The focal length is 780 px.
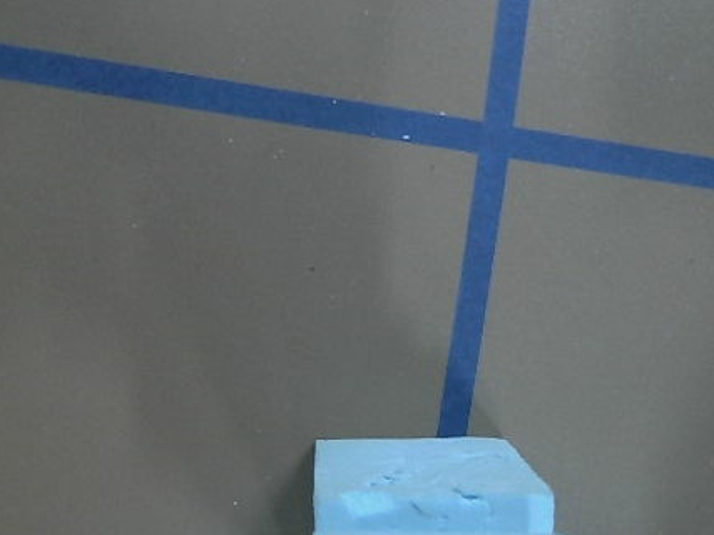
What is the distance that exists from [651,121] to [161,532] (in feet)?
0.675

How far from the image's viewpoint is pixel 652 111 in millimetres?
250

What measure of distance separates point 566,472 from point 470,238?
0.085 metres

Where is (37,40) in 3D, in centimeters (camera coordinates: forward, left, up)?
(23.6, 9.4, 6.7)

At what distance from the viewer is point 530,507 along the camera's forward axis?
0.633 ft

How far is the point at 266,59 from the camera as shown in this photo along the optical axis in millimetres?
241

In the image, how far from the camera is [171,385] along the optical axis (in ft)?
0.802

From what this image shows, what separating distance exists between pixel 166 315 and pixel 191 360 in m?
0.016

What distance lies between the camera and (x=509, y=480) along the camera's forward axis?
20.5 centimetres

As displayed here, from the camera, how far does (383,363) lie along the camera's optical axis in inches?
9.79

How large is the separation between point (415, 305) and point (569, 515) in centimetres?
9.0

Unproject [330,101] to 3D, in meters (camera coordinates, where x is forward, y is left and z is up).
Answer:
(0.243, 0.008, 0.051)

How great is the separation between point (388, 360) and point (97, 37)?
131 millimetres

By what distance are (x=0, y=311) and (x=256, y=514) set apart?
100mm

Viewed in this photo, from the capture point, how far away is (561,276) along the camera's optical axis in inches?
9.88

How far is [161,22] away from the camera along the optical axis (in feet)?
0.781

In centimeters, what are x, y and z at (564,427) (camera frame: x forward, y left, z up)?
(25.4, -6.9, -5.3)

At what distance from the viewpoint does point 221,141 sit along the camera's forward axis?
24.1cm
